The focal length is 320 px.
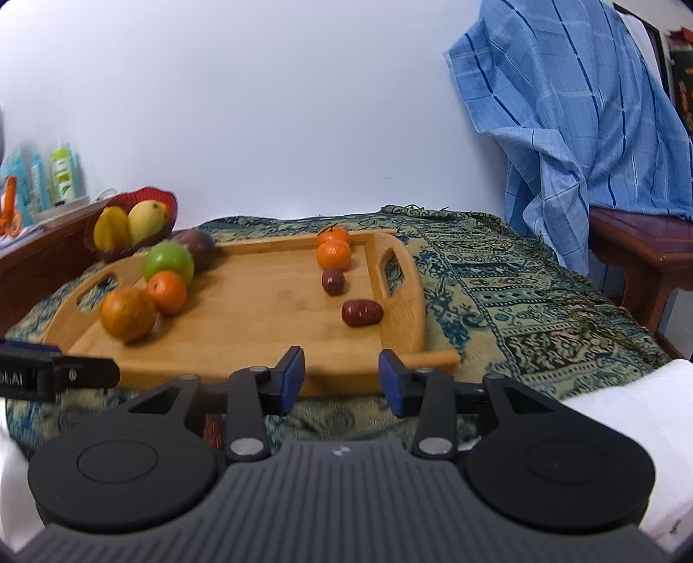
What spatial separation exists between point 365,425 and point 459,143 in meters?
0.696

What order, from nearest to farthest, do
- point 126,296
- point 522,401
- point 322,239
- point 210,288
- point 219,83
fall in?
point 522,401
point 126,296
point 210,288
point 322,239
point 219,83

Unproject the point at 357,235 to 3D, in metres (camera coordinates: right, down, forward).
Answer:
(0.018, -0.051, 0.399)

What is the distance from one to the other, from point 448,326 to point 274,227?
41.8cm

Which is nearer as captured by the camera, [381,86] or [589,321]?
[589,321]

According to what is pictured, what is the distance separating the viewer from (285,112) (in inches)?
26.10

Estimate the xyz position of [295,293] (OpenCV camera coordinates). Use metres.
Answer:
(-0.045, 0.016, 0.302)

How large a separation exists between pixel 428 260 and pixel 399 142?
17.15 inches

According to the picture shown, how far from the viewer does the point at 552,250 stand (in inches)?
17.70

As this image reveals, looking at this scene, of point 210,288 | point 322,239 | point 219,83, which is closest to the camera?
point 210,288

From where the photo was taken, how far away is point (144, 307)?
229 mm

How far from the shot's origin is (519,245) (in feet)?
1.390

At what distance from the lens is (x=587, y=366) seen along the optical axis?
0.187 m

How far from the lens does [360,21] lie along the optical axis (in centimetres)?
57.1

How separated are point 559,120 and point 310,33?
569 millimetres

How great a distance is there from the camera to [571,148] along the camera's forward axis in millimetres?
501

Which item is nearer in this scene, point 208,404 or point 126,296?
point 208,404

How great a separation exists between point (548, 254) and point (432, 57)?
514 millimetres

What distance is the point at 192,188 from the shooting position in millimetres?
730

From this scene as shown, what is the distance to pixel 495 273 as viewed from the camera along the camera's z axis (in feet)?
1.100

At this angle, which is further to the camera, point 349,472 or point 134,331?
point 134,331

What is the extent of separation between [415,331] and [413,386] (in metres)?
0.109

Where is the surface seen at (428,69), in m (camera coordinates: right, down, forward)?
(0.196, -0.477, 0.614)
